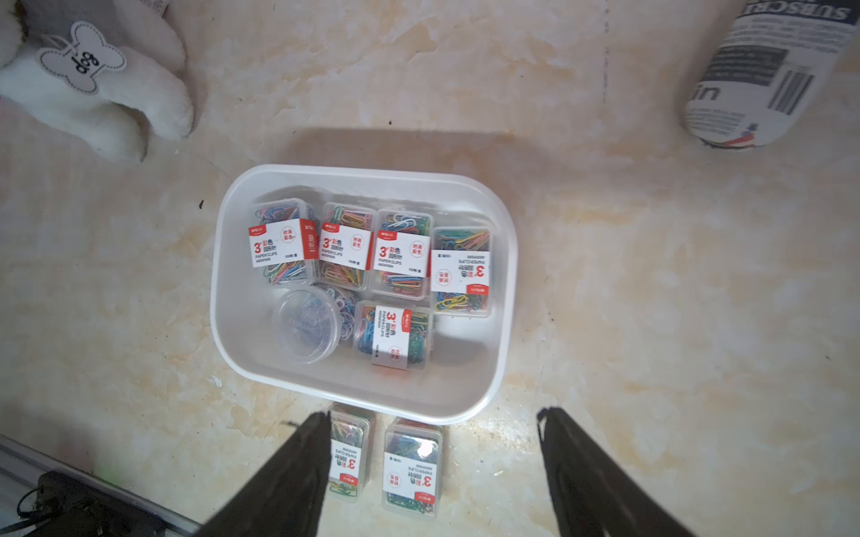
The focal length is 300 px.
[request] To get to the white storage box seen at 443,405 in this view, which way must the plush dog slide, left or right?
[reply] right
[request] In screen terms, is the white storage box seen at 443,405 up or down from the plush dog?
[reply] down
